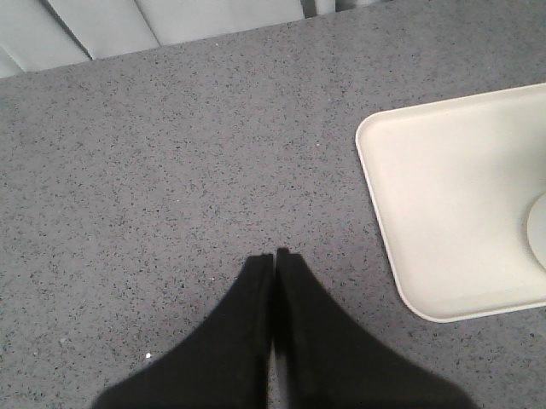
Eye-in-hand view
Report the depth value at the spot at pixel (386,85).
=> It's about 487 millimeters away.
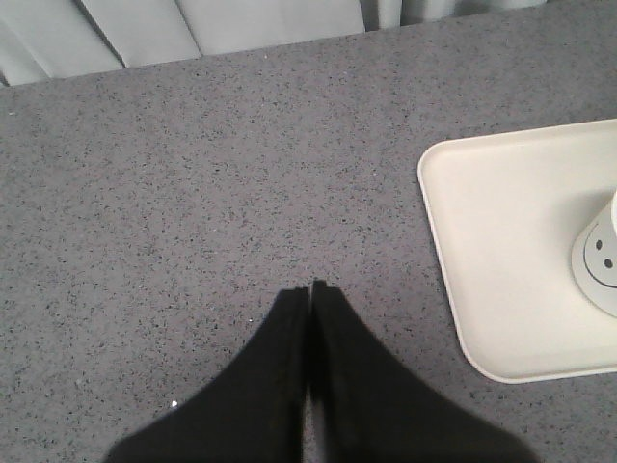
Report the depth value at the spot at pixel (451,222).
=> It's about 427 millimeters away.
